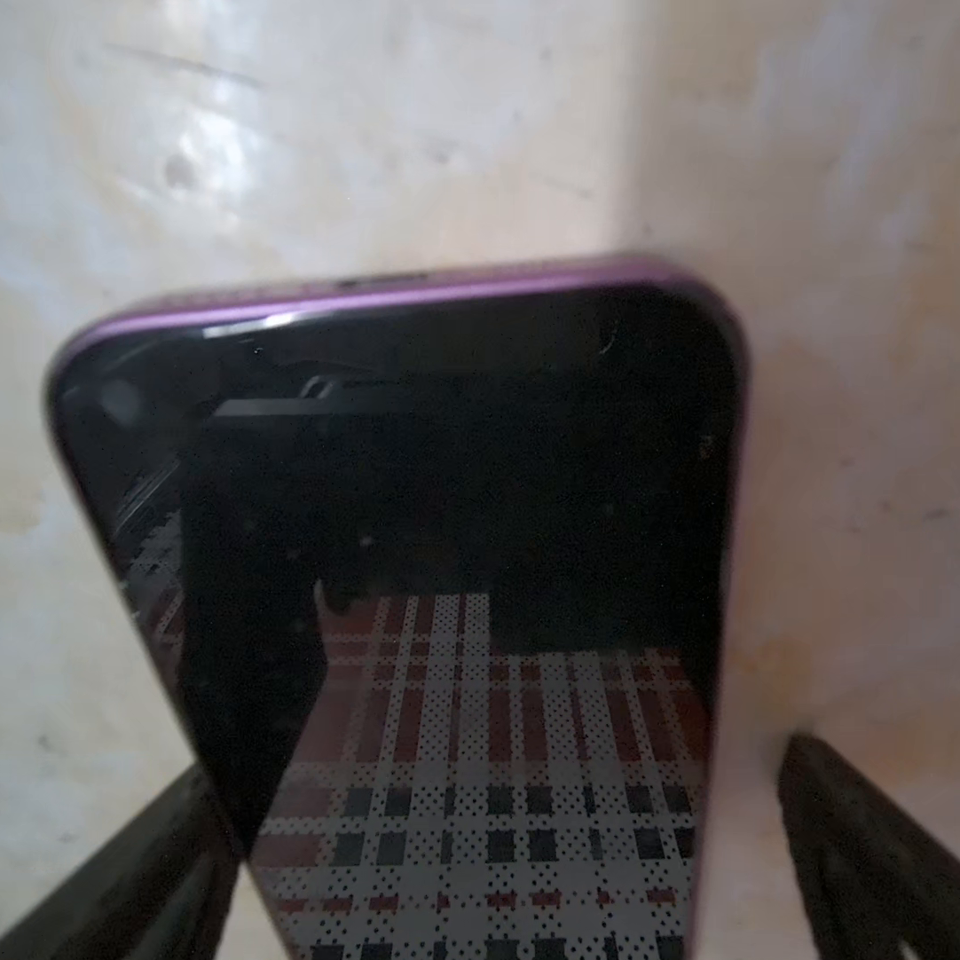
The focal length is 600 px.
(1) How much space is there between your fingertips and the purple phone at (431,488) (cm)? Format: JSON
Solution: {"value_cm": 6}
